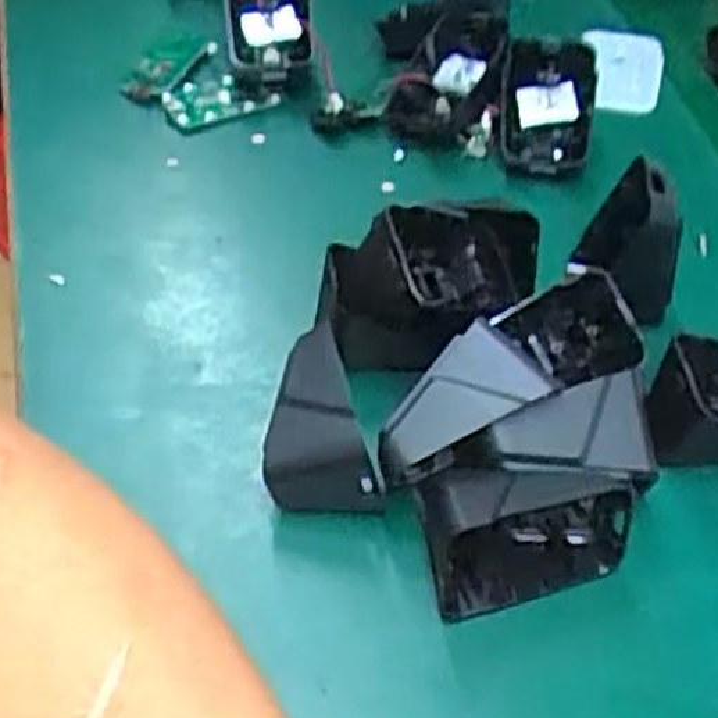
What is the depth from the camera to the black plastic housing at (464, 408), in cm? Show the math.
Edge pixels: (383, 482), (551, 377)
Actual size across the line of sight ≈ 7.0 cm
Size in pixels = √((551 − 383)² + (482 − 377)²) = 198 px
Focal length ≈ 1070 px
Distance from the camera = focal length × actual size ÷ size in pixels = 1070 × 7.0 ÷ 198 = 37.8 cm
